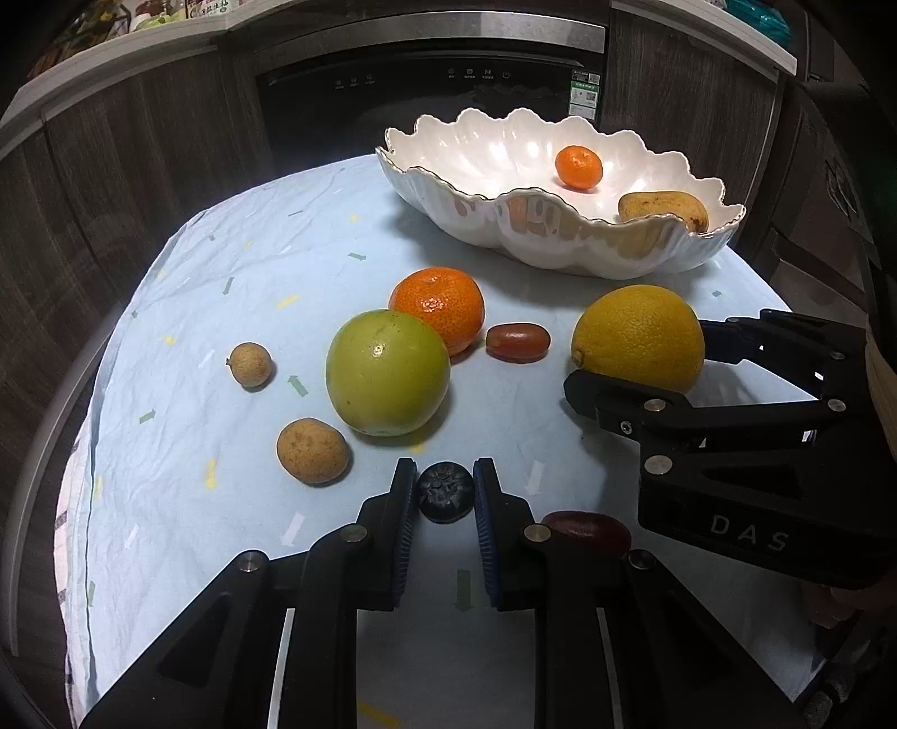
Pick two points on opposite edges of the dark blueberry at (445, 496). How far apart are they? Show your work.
Real size ~ 2.2 cm
Opposite edges: (445, 461), (445, 523)
Apparent size = 523 - 461 = 62 px
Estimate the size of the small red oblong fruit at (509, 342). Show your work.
Real size ~ 3.1 cm
Opposite edges: (485, 342), (550, 342)
Apparent size = 550 - 485 = 65 px
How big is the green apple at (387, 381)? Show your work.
Real size ~ 4.6 cm
Opposite edges: (387, 310), (387, 435)
Apparent size = 435 - 310 = 125 px
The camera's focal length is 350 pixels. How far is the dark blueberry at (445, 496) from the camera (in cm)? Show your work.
Distance from the camera = focal length * real size / apparent size = 350 * 2.2 / 62 = 12.4 cm
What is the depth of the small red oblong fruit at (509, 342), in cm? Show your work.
Distance from the camera = focal length * real size / apparent size = 350 * 3.1 / 65 = 16.7 cm
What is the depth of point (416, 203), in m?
0.202
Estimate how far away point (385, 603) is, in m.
0.065
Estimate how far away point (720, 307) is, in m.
0.184
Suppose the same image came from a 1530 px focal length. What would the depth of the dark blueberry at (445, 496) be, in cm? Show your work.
Distance from the camera = focal length * real size / apparent size = 1530 * 2.2 / 62 = 54.3 cm
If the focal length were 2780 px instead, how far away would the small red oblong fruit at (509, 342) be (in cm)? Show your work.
Distance from the camera = focal length * real size / apparent size = 2780 * 3.1 / 65 = 132.6 cm
